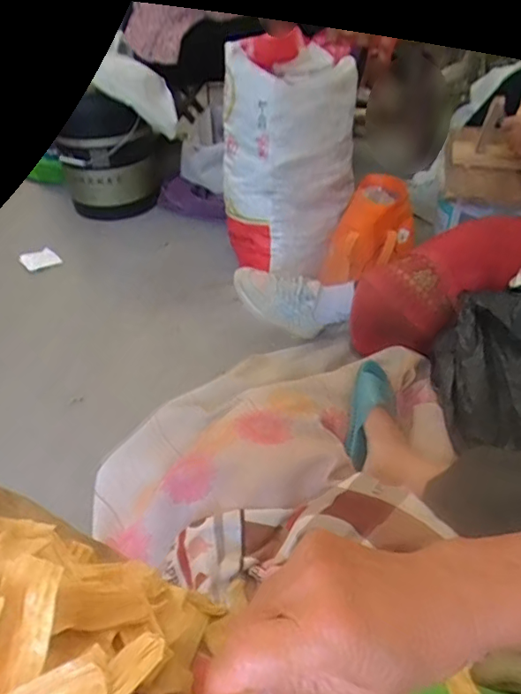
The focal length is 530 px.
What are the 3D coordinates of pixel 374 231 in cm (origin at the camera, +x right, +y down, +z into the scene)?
(22.6, -22.8, 104.3)

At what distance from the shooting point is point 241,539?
71.2 centimetres

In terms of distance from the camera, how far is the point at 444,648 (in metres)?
0.232

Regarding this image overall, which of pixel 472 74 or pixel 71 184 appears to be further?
pixel 472 74

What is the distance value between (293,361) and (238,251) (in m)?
0.400

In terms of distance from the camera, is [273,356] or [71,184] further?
[71,184]

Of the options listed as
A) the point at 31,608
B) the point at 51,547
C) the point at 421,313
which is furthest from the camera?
the point at 421,313

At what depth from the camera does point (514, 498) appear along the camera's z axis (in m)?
0.596

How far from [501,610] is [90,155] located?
1.432 metres

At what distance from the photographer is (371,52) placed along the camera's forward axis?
162.7cm

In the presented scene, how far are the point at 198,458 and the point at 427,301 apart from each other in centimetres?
55.5

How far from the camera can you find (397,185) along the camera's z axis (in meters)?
1.181

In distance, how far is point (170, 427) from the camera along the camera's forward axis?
0.917m

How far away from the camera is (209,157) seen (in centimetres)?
135.5

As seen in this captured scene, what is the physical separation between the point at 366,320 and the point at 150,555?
0.667m

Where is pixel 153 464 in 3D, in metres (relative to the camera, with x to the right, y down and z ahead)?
(-0.179, 0.197, 0.880)

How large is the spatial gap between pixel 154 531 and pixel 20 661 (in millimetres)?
607

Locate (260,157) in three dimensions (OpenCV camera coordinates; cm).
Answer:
(-0.1, -41.2, 114.9)

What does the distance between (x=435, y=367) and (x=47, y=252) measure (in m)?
1.029

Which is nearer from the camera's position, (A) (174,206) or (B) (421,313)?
(B) (421,313)

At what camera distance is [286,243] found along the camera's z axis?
124.1cm

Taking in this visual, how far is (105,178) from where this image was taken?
1.464 meters

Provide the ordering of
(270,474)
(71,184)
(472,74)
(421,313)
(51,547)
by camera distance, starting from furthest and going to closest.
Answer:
(472,74) > (71,184) > (421,313) > (270,474) > (51,547)
